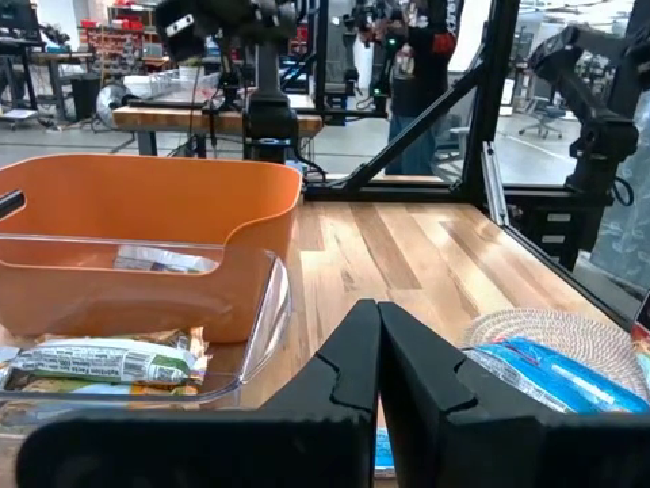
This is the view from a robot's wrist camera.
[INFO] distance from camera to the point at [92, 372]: 300 mm.
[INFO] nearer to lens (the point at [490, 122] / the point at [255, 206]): The point at [255, 206].
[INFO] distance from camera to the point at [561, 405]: 285 mm.
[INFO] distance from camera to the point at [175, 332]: 357 mm.
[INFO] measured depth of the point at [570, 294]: 487 mm.
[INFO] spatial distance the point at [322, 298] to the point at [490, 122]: 513 mm.
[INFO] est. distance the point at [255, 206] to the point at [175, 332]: 183 mm.
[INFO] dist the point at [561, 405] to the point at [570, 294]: 242 mm.
